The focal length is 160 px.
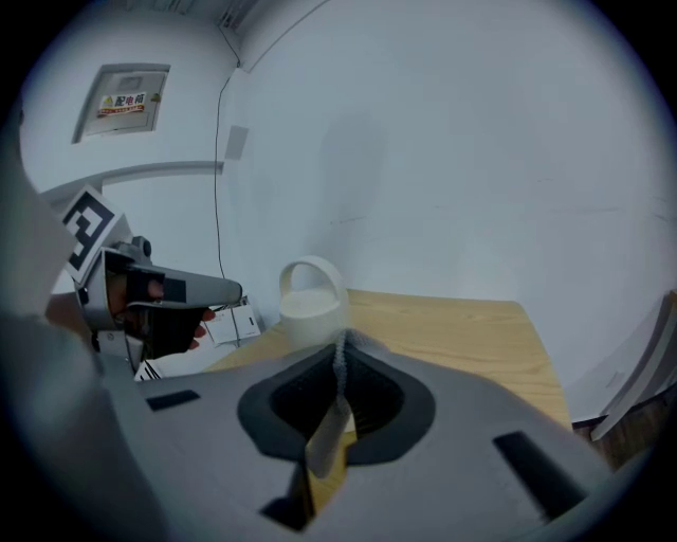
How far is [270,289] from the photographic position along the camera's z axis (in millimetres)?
881

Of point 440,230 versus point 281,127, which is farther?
point 281,127

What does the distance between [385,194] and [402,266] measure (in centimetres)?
20.2

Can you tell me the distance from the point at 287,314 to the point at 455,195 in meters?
0.412

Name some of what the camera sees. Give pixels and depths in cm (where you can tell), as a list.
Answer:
- white drink container (310,306): 11.0 cm
- grey cloth (330,434)

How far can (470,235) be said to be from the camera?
0.307 m

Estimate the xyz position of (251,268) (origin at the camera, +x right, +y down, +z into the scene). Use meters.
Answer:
(-0.569, 0.005, 0.951)

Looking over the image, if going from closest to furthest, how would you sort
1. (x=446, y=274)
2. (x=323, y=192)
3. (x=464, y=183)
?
(x=464, y=183) → (x=446, y=274) → (x=323, y=192)

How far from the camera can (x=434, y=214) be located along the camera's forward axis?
343 millimetres

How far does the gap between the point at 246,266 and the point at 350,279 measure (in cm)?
75.1

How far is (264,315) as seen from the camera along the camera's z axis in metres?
1.041

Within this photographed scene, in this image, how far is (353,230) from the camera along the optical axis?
485mm

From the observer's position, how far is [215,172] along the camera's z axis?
679mm

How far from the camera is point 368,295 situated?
0.485 metres

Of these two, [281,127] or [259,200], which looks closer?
[281,127]

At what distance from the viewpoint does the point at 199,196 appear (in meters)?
0.645

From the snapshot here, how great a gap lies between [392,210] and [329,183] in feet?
0.757

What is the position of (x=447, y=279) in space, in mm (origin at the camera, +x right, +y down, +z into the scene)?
(278, 32, 363)
